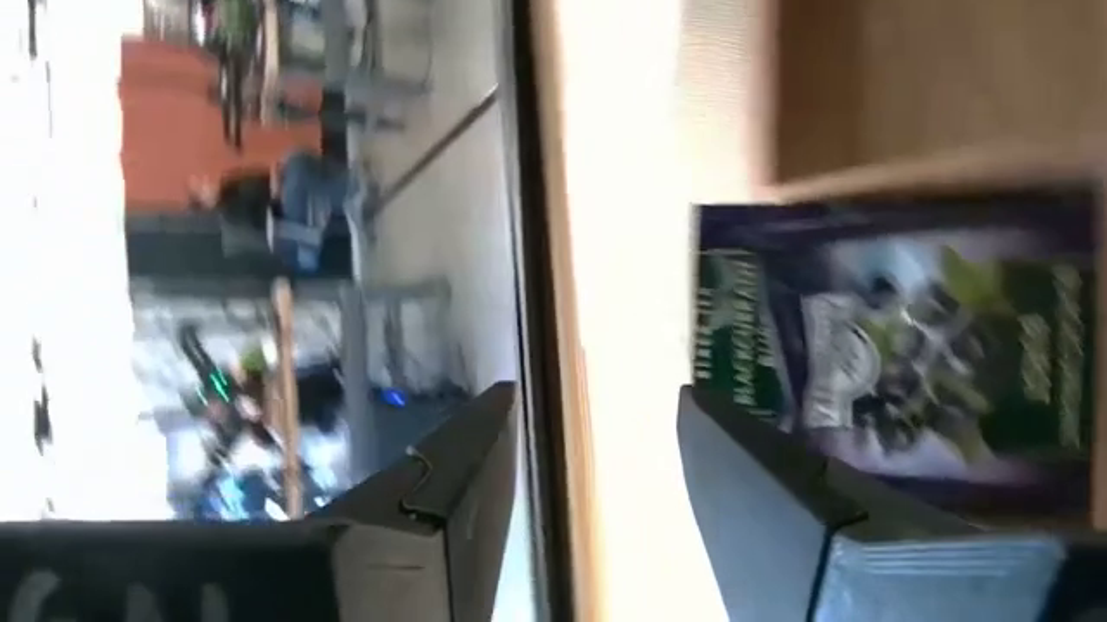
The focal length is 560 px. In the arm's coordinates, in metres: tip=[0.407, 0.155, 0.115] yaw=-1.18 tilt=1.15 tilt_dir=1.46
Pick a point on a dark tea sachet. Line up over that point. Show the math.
Dark tea sachet: pixel (900, 353)
Spot straight below the gripper: (774, 406)
Gap right in the picture ≈ 0.022 m
Gap up in the picture ≈ 0.011 m
Picture right, in the arm's axes = (cos(yaw), sin(yaw)) = (cos(-1.18), sin(-1.18)) = (0.381, -0.925)
Picture up, in the arm's axes = (-sin(yaw), cos(yaw)) = (0.925, 0.381)
Move = gap right * picture right + gap up * picture up = 0.022 * (0.381, -0.925) + 0.011 * (0.925, 0.381) = (0.019, -0.016) m
Goal = tip + move = (0.407, 0.155) + (0.019, -0.016) = (0.426, 0.139) m
Distance to move = sqrt(0.019^2 + (-0.016)^2) = 0.025 m
Lined up before moving (within 0.02 m)? 0.025 >= 0.02, so no
